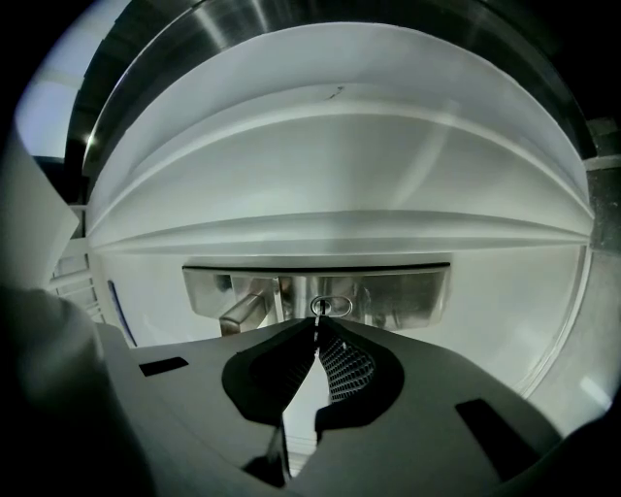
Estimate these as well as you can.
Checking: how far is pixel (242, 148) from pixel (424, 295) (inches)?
Around 7.9 inches.
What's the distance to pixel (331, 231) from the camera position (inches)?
4.1 inches, roughly.
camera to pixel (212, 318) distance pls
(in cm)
I'd say 17.4 centimeters.
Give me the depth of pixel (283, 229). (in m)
Somewhere near 0.107 meters.
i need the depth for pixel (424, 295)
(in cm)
12.0 centimeters.
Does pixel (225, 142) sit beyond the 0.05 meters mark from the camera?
Yes
